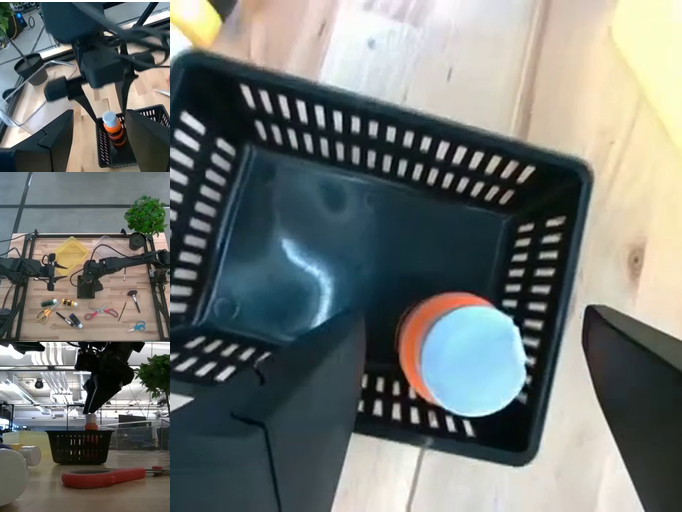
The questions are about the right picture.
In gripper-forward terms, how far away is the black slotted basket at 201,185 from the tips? 85 millimeters
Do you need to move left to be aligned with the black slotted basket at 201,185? yes
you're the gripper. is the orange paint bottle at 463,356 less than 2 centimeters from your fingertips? yes
